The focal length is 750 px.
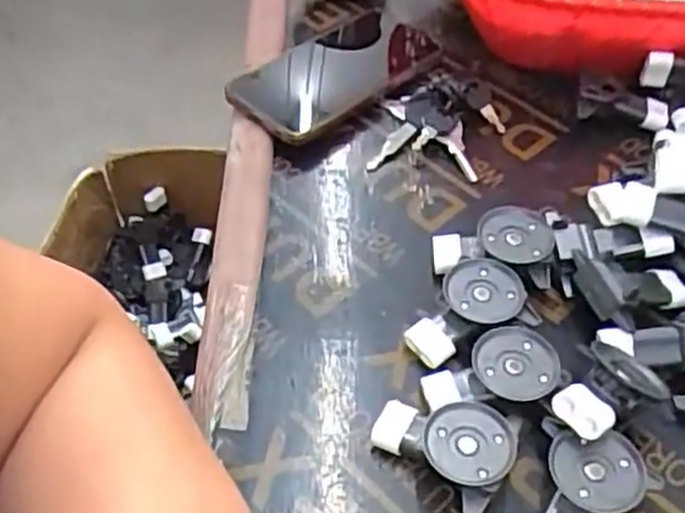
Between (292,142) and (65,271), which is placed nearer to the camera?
(65,271)

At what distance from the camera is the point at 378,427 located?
378 mm

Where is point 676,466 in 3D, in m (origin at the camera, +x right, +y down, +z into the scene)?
(0.168, 0.107, 0.383)

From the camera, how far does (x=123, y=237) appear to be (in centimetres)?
78.8

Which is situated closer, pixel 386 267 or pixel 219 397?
pixel 219 397

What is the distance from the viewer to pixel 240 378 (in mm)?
399

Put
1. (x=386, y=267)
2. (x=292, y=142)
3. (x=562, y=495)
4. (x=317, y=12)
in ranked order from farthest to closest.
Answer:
(x=317, y=12)
(x=292, y=142)
(x=386, y=267)
(x=562, y=495)

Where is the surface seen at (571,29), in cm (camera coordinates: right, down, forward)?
(15.3, -15.2, 52.3)

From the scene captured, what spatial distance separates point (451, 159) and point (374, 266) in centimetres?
11.0

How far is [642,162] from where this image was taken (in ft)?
1.769

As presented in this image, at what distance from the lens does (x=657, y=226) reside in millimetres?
433

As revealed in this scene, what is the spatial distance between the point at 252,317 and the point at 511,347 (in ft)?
0.465

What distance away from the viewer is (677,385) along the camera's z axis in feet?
1.316

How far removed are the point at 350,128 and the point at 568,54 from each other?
170 millimetres

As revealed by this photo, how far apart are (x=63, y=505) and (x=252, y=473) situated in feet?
0.329

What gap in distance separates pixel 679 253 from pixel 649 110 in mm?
143

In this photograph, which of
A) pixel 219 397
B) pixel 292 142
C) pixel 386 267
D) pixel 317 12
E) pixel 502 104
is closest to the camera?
pixel 219 397

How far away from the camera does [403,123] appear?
1.746ft

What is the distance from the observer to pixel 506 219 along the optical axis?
452 mm

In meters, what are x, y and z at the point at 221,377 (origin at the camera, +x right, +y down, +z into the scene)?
(-0.066, 0.066, 0.399)

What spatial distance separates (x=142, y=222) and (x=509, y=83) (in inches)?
16.54

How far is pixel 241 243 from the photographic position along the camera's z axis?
17.73 inches

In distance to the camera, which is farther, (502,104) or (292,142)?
(502,104)
